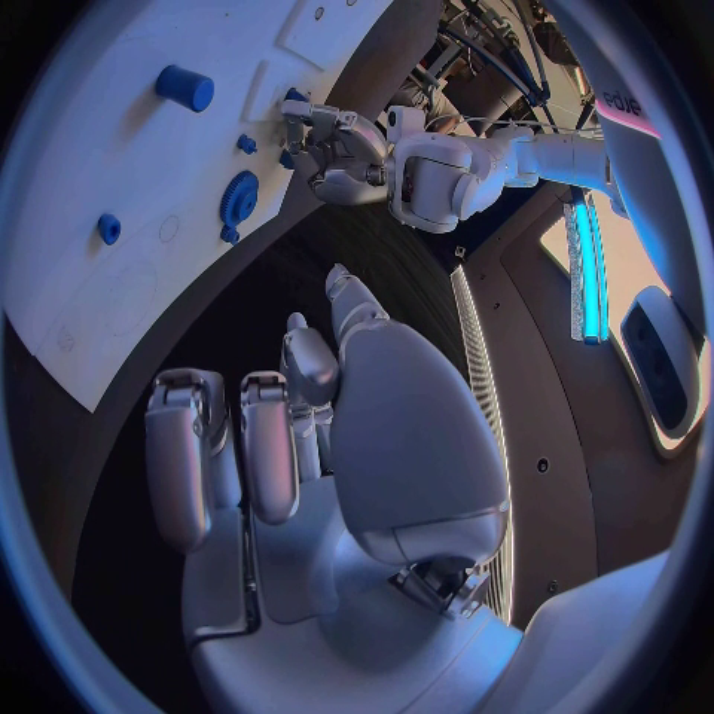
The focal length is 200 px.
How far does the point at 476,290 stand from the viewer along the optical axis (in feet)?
7.072

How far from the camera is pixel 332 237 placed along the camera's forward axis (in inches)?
44.57

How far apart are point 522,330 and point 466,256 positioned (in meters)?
1.493

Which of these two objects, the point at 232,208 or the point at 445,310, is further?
the point at 445,310

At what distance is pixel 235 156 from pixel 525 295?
2324 millimetres

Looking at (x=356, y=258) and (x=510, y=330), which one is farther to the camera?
(x=510, y=330)

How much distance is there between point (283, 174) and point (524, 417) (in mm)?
1750

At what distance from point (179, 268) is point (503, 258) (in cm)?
288.3

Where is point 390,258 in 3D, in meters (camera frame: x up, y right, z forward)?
(0.672, 0.327, 1.606)

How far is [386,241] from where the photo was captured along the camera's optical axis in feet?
5.606

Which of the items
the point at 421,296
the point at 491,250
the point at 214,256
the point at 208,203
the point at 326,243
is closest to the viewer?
the point at 208,203

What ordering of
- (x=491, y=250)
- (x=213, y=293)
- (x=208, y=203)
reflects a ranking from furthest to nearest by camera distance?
(x=491, y=250) > (x=213, y=293) > (x=208, y=203)

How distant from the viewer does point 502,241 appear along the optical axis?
2.069m

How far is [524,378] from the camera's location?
49.39 inches

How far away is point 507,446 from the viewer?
1147mm

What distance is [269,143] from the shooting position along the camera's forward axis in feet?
0.599

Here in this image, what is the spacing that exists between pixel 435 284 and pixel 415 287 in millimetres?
646

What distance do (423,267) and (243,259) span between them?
2225 millimetres

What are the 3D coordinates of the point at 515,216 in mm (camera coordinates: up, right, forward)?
(1581, 2298, 1990)

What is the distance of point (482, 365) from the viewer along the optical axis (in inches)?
65.05

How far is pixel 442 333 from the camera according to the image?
1692 millimetres

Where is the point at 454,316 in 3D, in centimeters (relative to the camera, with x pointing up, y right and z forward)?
(38.9, 122.4, 219.3)

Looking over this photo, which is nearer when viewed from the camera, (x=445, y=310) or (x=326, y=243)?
(x=326, y=243)
